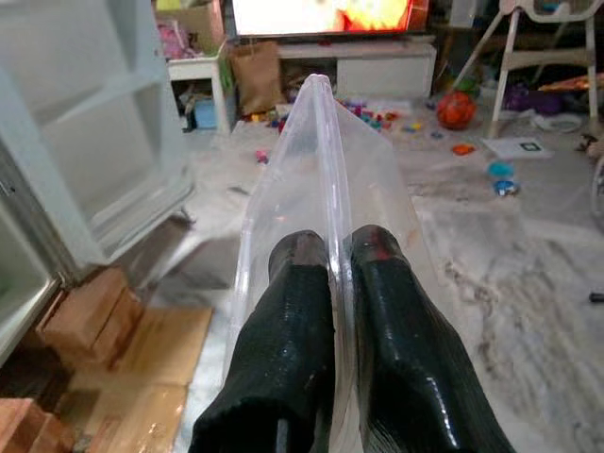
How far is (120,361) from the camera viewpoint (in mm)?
961

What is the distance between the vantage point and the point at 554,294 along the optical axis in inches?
42.54

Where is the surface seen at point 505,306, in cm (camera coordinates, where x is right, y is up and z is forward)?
(56.1, -23.3, 105.8)

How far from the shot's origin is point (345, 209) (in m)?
0.093

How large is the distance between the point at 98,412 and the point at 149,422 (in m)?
0.127

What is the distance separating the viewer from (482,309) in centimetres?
105.2

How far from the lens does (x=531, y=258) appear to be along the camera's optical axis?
3.923ft

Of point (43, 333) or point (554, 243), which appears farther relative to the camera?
point (554, 243)

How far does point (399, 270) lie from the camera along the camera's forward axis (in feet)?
0.237

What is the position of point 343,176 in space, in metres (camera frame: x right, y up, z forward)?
(0.010, 0.012, 0.101)

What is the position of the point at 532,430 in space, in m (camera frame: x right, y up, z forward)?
(0.488, -0.444, 0.812)

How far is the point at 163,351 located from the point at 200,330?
0.103 meters

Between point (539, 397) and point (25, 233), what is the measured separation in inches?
46.44

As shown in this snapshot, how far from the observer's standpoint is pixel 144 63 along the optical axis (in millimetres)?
879

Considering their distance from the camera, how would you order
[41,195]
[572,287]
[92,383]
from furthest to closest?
1. [572,287]
2. [92,383]
3. [41,195]

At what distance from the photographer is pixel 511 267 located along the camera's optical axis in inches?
46.08

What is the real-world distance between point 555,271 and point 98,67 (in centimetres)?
134.0

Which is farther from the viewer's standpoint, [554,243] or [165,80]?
[554,243]

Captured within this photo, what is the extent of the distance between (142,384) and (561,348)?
3.397 ft

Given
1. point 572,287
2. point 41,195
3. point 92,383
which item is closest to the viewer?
point 41,195

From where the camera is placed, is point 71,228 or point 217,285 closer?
point 71,228

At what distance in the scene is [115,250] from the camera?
877mm

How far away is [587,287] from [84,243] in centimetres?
133.3
